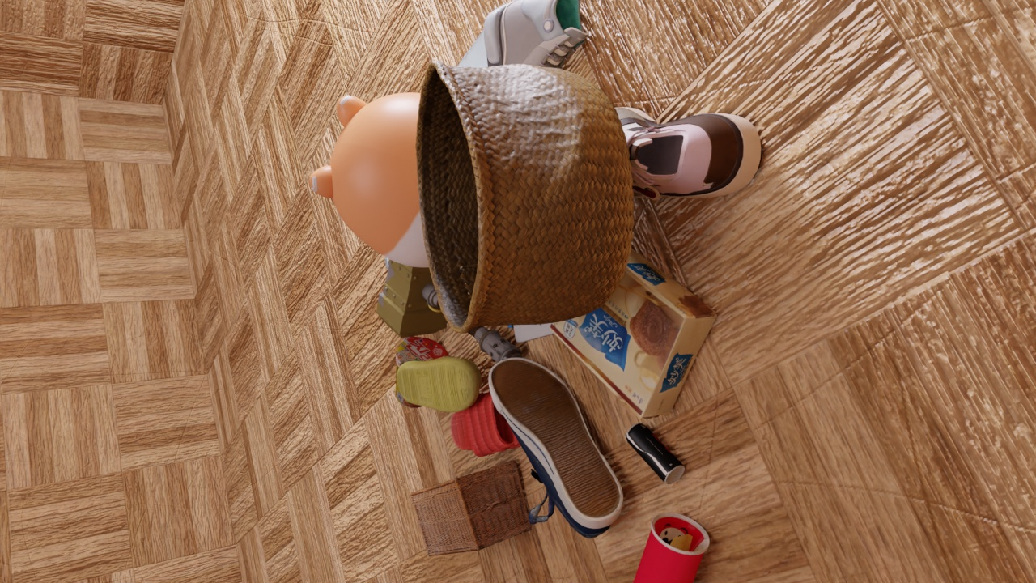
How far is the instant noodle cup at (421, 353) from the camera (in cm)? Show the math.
Opposite edges: (433, 339), (399, 402)
Actual size across the line of sight: about 13.2 cm
Apparent size = sqrt((433 - 399)^2 + (402 - 339)^2) = 72 px
Focal length: about 740 px
Depth = focal length * actual size / apparent size = 740 * 13.2 / 72 = 135.7 cm
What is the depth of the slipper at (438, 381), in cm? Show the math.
Opposite edges: (396, 373), (480, 389)
Actual size across the line of sight: about 14.3 cm
Apparent size = sqrt((480 - 396)^2 + (389 - 373)^2) = 86 px
Depth = focal length * actual size / apparent size = 740 * 14.3 / 86 = 123.0 cm
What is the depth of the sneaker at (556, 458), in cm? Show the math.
Opposite edges: (508, 358), (609, 526)
Actual size across the line of sight: about 28.3 cm
Apparent size = sqrt((609 - 508)^2 + (526 - 358)^2) = 196 px
Depth = focal length * actual size / apparent size = 740 * 28.3 / 196 = 106.8 cm
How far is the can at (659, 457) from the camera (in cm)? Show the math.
Opposite edges: (631, 427), (679, 479)
Actual size across the line of sight: about 8.8 cm
Apparent size = sqrt((679 - 631)^2 + (479 - 427)^2) = 71 px
Depth = focal length * actual size / apparent size = 740 * 8.8 / 71 = 91.7 cm
